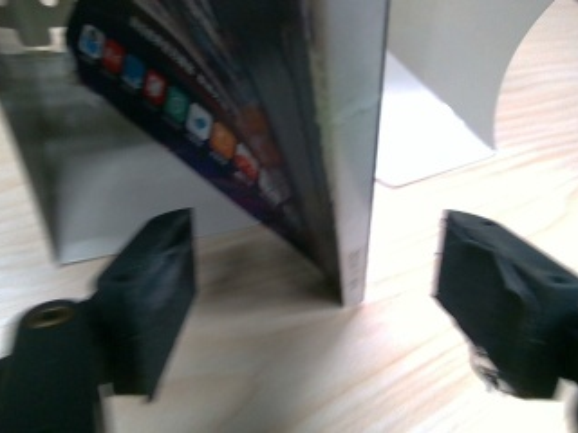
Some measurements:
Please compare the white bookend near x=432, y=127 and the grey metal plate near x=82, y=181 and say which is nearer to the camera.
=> The grey metal plate
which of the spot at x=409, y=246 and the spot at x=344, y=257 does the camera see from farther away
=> The spot at x=409, y=246
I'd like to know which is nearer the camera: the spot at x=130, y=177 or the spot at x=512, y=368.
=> The spot at x=512, y=368
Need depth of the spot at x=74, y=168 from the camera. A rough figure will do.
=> 0.17 meters
